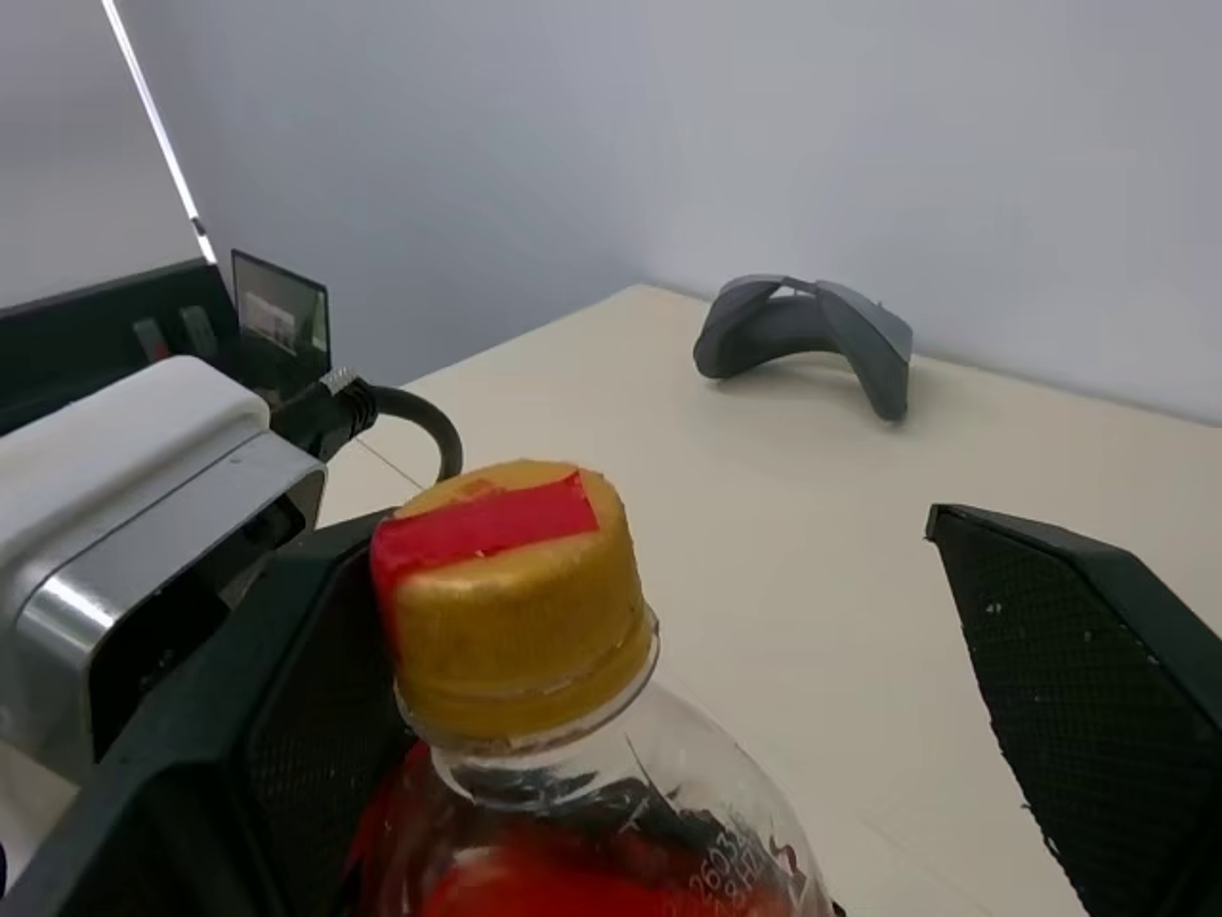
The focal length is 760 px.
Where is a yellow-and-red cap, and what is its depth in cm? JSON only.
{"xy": [512, 595], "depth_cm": 7.0}
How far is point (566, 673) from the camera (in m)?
0.07
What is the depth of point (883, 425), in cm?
52.5
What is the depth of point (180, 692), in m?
0.06
